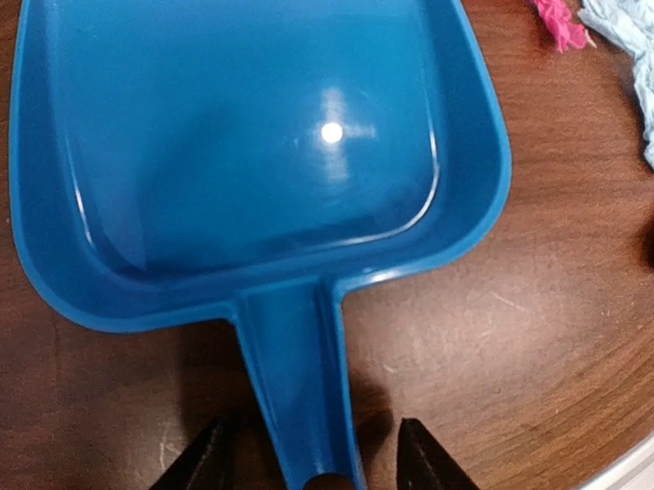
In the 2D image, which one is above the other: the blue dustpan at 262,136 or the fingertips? The blue dustpan at 262,136 appears above the fingertips in the 2D image.
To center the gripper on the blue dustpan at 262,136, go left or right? Hmm, left.
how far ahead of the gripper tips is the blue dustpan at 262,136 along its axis Approximately 0.034m.
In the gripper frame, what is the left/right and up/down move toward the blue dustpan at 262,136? Go 0.014m left and 0.071m up.
